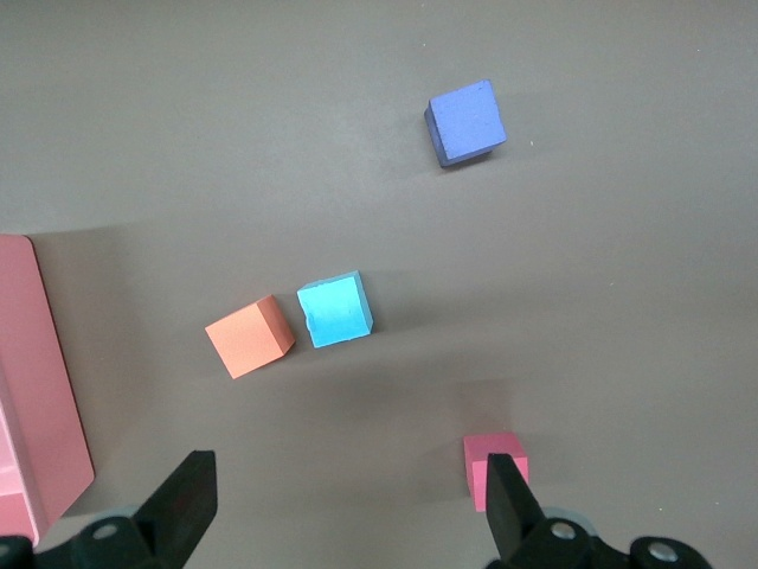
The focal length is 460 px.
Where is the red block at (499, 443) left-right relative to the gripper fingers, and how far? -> 14 cm right.
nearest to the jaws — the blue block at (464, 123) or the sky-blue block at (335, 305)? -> Looks like the sky-blue block.
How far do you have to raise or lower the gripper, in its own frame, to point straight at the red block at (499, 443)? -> It's 14 cm down.
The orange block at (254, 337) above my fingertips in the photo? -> Yes.
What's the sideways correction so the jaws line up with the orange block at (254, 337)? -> Just about 12 cm left.
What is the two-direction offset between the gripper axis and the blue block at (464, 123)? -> Move 9 cm right and 19 cm up.
